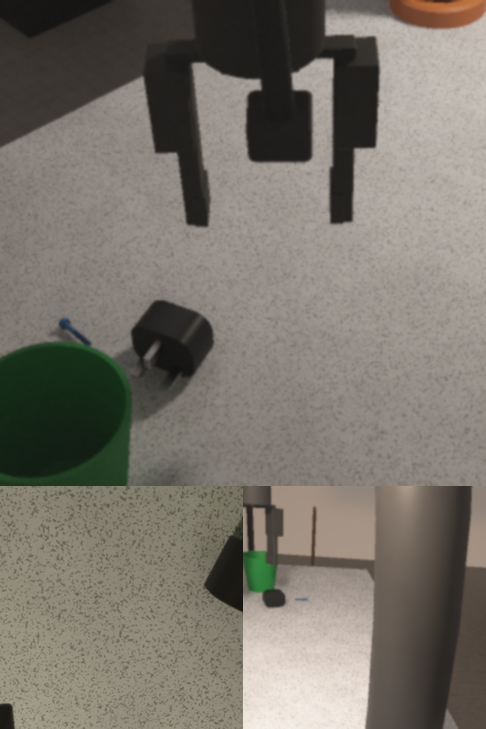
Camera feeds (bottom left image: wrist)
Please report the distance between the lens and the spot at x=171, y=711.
233 millimetres
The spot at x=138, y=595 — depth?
214 millimetres
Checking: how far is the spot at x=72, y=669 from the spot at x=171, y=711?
59 millimetres
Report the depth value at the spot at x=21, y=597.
212 millimetres
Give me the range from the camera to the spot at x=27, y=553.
205 millimetres
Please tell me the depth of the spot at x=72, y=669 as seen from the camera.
224 millimetres
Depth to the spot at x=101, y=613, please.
216 millimetres
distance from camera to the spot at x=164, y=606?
216 millimetres
